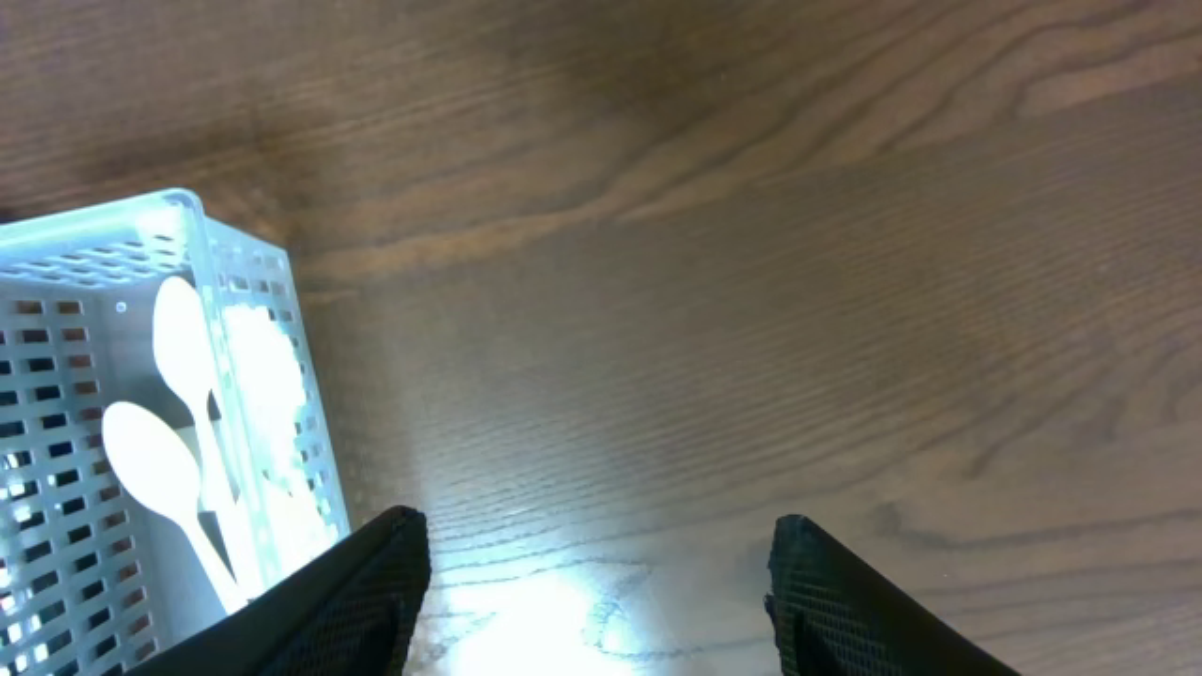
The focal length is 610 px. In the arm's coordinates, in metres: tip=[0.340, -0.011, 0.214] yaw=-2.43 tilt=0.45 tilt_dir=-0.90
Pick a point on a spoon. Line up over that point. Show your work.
Spoon: pixel (153, 460)
Where the gripper would land: (587, 411)
Error right in the image ~ -0.214 m
Error up in the image ~ -0.026 m
Image right, in the arm's axes = (cos(yaw), sin(yaw)) = (cos(-2.43), sin(-2.43)) = (-0.757, -0.653)
Image up, in the arm's axes = (-sin(yaw), cos(yaw)) = (0.653, -0.757)
Move = error right * image right + error up * image up = -0.214 * (-0.757, -0.653) + (-0.026) * (0.653, -0.757) = (0.145, 0.159) m
Goal = tip + move = (0.340, -0.011) + (0.145, 0.159) = (0.485, 0.148) m
Length of the move = sqrt(0.145**2 + 0.159**2) = 0.215 m
Lined up already (within 0.02 m)? 0.215 >= 0.02, so no
